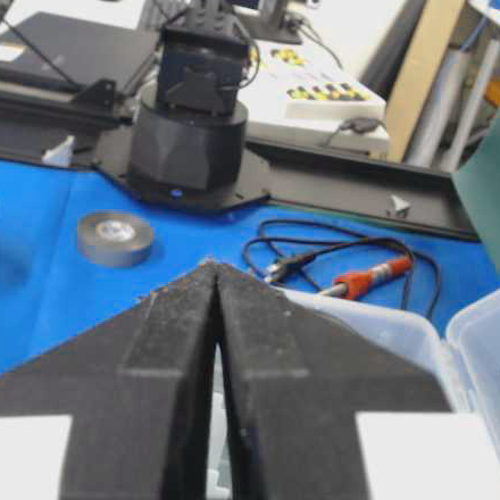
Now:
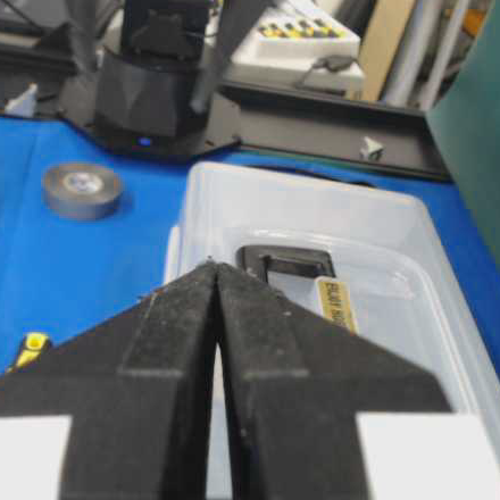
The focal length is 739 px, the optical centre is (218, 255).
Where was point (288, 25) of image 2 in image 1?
[315, 88]
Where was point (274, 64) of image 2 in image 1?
[302, 124]
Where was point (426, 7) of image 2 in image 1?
[449, 76]
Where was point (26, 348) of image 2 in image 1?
hidden
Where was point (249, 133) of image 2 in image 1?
[278, 188]
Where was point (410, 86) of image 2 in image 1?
[433, 153]
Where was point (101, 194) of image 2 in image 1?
[133, 242]
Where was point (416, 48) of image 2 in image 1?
[438, 115]
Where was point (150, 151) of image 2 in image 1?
[181, 203]
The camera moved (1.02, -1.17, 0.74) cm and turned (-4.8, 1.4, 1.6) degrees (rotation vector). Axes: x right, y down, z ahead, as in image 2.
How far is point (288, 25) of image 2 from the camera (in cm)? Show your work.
In image 1: (315, 88)
Lens distortion: small
With the camera's turn undone = (315, 88) rotated by (4.8, -1.4, -1.6) degrees = (293, 20)
Shift in x = 293 - 288 = 5 px, too small to triangulate
Depth ≈ 122.8 cm
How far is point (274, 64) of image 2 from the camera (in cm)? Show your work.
In image 1: (302, 124)
Lens distortion: small
With the camera's turn undone = (302, 124) rotated by (4.8, -1.4, -1.6) degrees = (281, 57)
Shift in x = 281 - 274 = 7 px, too small to triangulate
Depth ≈ 114.5 cm
